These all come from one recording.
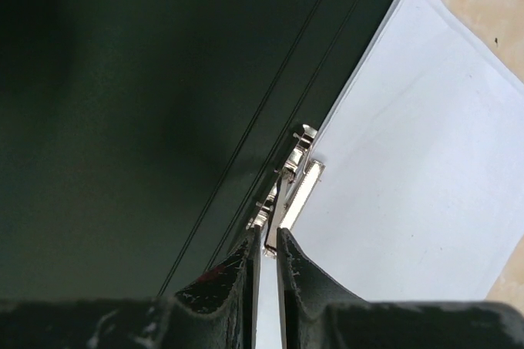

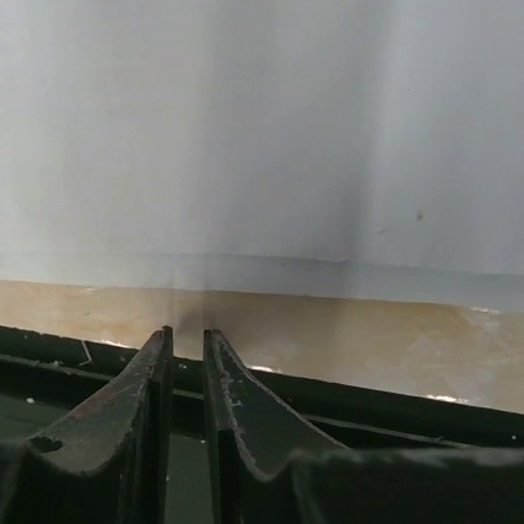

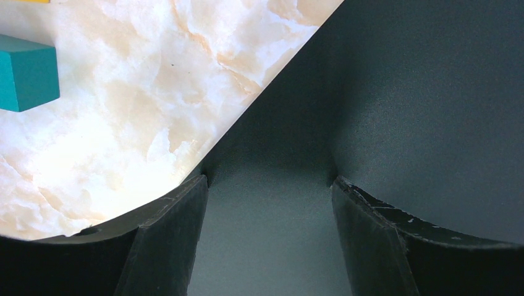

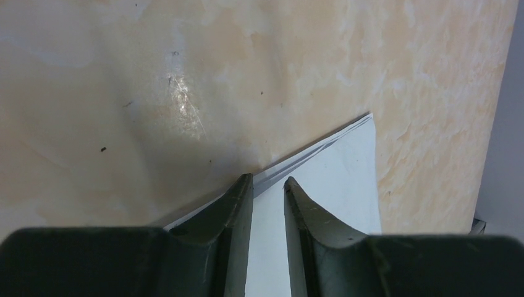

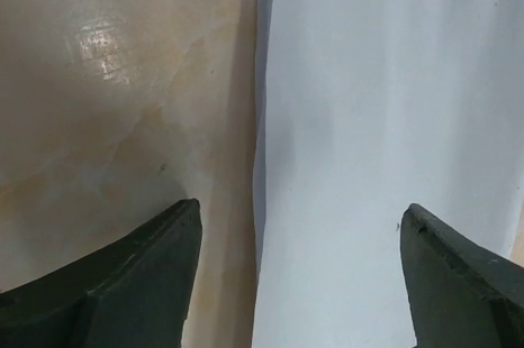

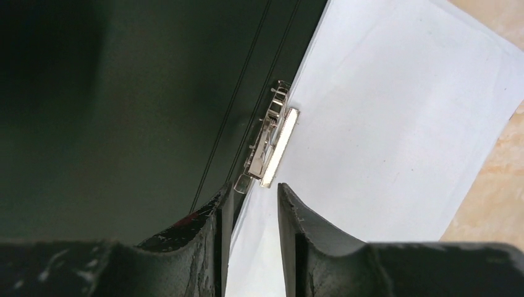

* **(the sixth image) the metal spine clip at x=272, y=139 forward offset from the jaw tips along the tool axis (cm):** 7.1
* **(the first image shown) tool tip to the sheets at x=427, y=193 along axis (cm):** 7.6
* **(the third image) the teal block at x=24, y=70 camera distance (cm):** 11.0
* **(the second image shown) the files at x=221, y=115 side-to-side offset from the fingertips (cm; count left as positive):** -0.9
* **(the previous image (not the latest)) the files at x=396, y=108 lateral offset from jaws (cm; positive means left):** -4.2
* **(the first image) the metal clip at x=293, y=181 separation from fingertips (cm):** 7.0
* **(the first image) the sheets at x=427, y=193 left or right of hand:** right
